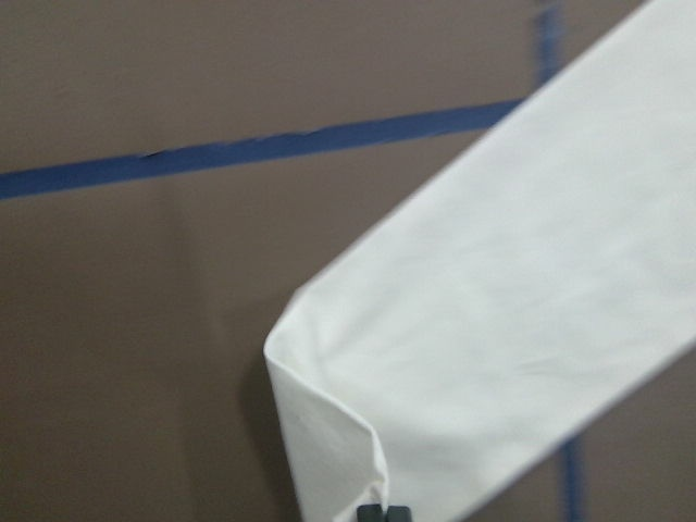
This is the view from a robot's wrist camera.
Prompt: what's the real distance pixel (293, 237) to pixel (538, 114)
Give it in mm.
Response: 118 millimetres

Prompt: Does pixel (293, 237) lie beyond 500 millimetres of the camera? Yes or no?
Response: no

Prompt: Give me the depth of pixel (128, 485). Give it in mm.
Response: 209 millimetres

